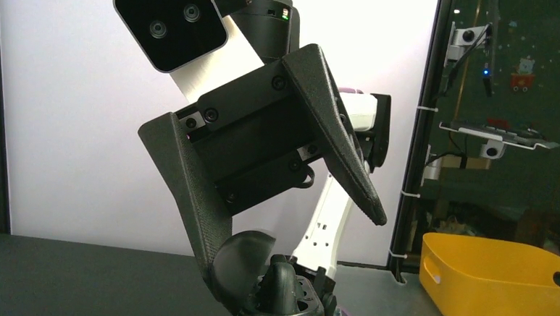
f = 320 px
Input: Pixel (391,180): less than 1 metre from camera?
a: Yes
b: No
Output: a
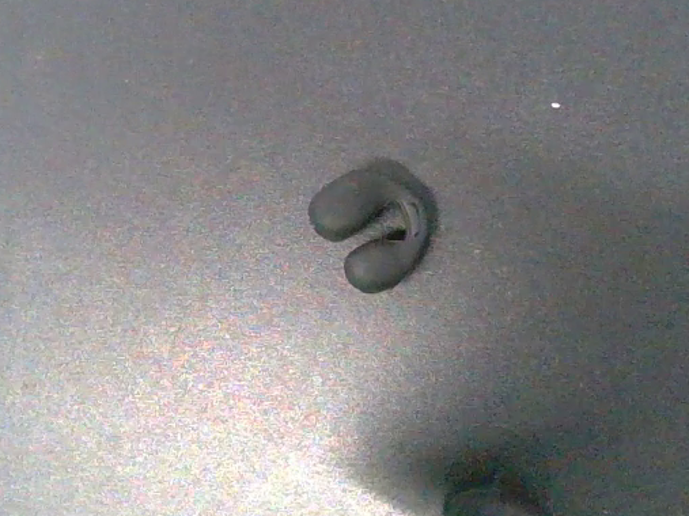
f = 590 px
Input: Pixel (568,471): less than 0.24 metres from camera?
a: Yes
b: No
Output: a
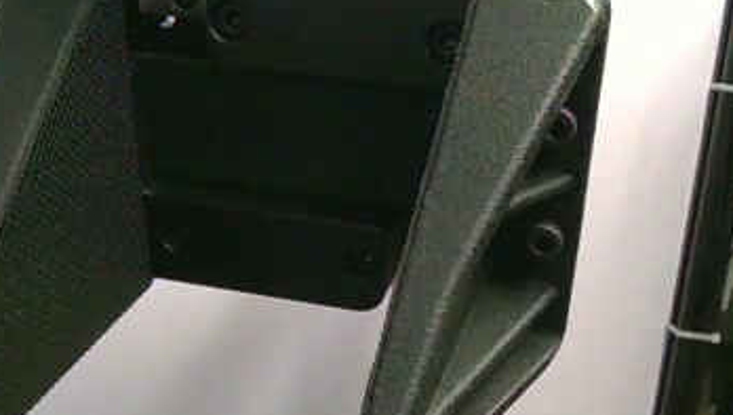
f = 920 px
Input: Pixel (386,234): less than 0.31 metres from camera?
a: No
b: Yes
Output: b
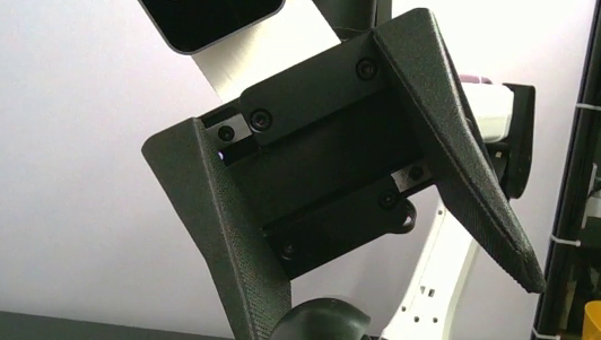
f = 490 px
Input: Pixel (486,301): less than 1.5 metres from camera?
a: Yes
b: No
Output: a
